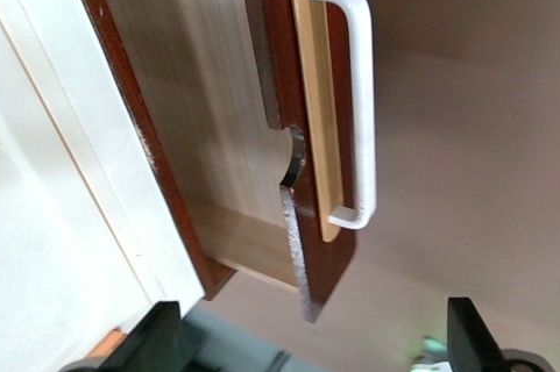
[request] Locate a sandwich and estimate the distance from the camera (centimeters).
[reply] I can't answer that: there isn't a sandwich in the photo.
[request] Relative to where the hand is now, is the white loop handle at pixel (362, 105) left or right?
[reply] I'd say right.
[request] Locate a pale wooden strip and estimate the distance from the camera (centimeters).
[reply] (314, 87), 26.1 centimeters
